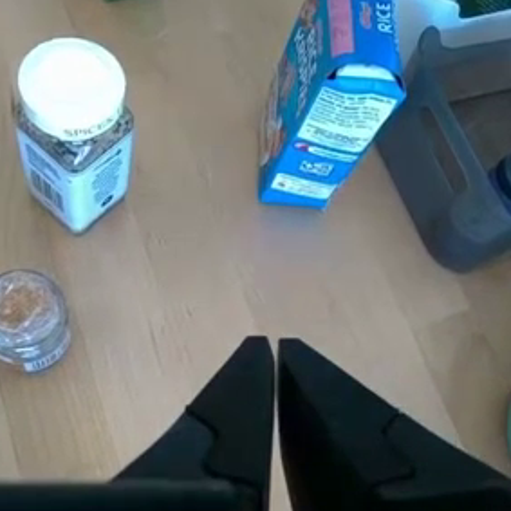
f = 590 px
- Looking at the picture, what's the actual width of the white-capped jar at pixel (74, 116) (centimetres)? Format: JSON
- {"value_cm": 5.3}
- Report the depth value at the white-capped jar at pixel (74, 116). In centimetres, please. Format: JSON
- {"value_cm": 24.2}
